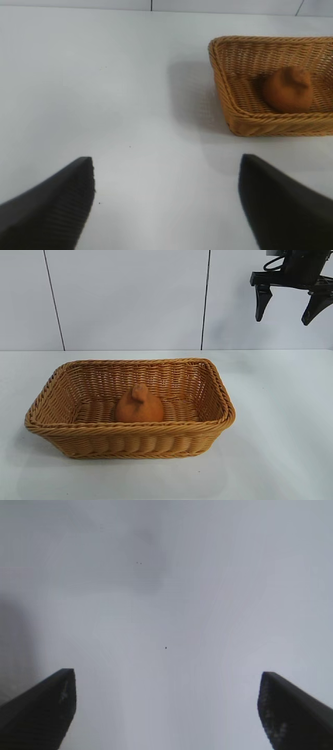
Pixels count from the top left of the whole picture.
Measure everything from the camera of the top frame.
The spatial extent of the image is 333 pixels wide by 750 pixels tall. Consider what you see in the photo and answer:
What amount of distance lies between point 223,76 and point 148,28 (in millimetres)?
288

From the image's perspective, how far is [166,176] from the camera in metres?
0.395

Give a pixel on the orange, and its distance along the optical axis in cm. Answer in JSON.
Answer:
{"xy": [287, 90], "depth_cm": 46.2}

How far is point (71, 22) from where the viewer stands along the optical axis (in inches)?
24.14

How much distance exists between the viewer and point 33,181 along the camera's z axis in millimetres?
371

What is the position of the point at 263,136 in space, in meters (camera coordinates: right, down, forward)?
(0.159, 0.032, 0.457)

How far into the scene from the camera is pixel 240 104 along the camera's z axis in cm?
47.6

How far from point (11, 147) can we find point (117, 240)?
21.1 centimetres

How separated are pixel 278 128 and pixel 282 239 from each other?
0.342m

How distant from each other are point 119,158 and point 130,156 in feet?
0.056

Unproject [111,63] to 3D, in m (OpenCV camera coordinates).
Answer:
(-0.118, -0.110, 0.542)

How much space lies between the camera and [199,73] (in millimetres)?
547

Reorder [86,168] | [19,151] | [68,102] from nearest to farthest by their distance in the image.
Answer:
[86,168] < [19,151] < [68,102]

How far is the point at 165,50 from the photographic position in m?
0.584

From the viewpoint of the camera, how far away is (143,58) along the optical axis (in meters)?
0.561

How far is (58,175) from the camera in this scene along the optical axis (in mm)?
99

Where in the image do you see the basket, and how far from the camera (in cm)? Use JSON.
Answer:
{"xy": [225, 96], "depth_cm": 40.3}

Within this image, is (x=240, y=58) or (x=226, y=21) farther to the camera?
(x=226, y=21)

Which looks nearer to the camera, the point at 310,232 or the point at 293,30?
the point at 310,232
